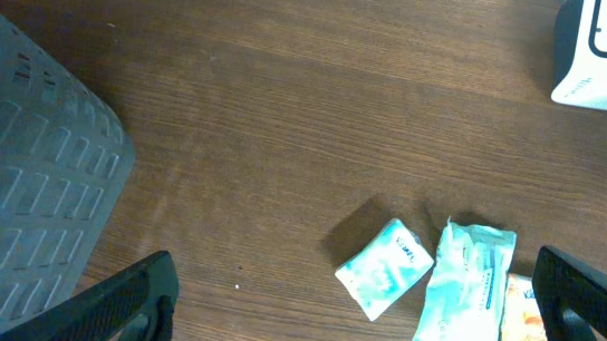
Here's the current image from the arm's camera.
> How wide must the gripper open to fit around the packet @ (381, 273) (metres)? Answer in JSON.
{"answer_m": 0.052}
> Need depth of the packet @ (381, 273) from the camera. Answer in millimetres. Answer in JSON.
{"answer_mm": 316}
